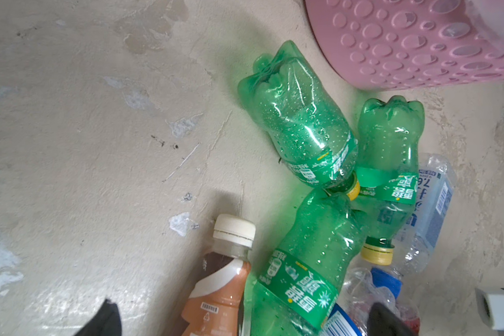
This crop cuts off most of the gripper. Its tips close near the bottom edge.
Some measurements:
Test item: indicate whether the label near 292,281 is located left or right of the gripper.
right
How far away from the viewer does the label near 292,281 sit in cm? Leave out the unit.
21.0
